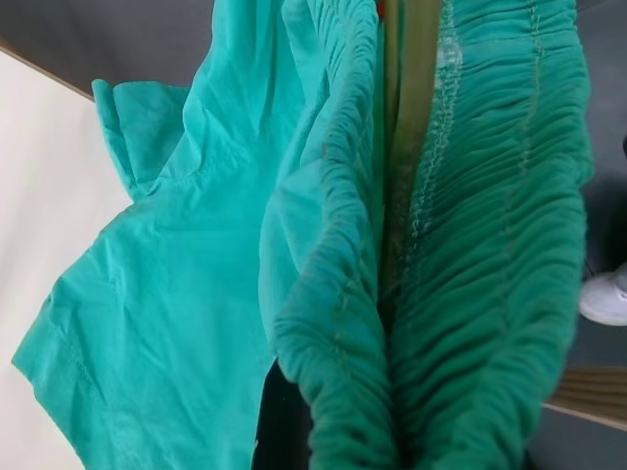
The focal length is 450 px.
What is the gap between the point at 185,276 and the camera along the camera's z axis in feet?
0.72

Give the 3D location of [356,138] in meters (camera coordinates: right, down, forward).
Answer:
(0.008, -0.018, 0.082)

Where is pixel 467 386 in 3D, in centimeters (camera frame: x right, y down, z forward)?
(2.3, 2.3, 6.6)

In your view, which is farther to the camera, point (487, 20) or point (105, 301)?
point (105, 301)

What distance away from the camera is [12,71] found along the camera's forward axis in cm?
32.6

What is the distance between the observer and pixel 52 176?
0.966ft

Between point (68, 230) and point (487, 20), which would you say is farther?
point (68, 230)

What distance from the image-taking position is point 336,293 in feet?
0.21

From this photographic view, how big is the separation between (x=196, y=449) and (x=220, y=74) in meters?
0.18

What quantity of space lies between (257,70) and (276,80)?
10mm

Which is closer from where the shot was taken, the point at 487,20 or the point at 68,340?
the point at 487,20

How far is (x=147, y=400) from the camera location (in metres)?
0.22

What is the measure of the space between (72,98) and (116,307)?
0.570ft

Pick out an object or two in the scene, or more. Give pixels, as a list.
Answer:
- thin olive-green wire hanger [412,139]

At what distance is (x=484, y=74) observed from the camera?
92 millimetres

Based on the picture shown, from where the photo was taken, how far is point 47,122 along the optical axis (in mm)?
308

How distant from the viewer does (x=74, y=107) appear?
30.8 cm
